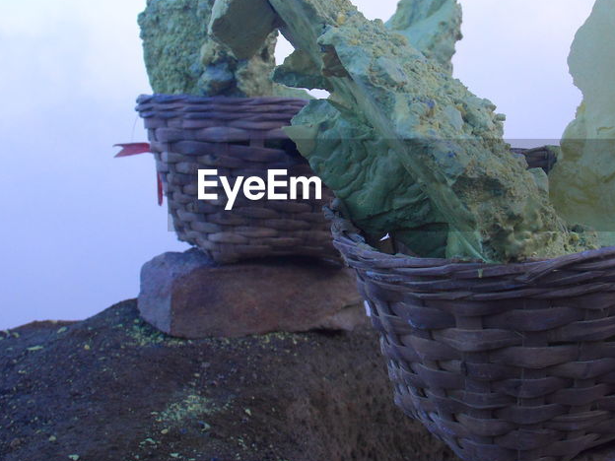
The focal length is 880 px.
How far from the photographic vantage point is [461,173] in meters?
1.07

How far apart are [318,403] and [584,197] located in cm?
107

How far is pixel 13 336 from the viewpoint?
291 cm

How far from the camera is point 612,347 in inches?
44.9

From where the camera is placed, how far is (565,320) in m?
1.10

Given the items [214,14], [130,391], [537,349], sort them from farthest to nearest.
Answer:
1. [130,391]
2. [214,14]
3. [537,349]

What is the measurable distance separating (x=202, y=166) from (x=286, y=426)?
29.5 inches

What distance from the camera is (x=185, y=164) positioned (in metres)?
2.51

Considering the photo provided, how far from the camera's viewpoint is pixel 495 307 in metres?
1.11

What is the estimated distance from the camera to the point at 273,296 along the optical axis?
2647 millimetres

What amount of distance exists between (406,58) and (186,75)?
55.8 inches

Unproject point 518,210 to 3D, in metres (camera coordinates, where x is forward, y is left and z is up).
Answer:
(1.10, -0.27, 0.03)

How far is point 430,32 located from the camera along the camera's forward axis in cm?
222

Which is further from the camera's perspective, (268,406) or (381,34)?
(268,406)

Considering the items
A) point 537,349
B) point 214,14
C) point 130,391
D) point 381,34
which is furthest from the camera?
point 130,391

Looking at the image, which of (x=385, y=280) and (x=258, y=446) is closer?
(x=385, y=280)

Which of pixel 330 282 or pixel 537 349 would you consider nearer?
pixel 537 349

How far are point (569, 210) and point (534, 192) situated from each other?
0.46 metres

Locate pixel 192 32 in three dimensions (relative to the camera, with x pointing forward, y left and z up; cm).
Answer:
(253, 33, 57)

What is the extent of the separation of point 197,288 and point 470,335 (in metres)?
1.60

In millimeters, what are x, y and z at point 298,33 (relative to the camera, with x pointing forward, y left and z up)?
(1608, 17, 362)

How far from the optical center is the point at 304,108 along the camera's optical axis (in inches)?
70.0

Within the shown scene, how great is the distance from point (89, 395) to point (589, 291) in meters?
1.54
